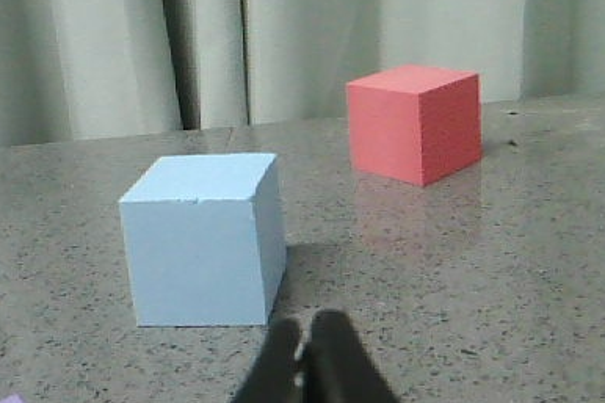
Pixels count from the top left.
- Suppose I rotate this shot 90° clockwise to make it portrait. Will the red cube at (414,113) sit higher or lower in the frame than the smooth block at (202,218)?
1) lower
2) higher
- 1)
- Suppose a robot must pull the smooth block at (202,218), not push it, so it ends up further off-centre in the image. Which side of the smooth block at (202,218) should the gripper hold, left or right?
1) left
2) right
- 1)
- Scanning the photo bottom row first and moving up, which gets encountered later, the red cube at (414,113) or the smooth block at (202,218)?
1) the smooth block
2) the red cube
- 2)
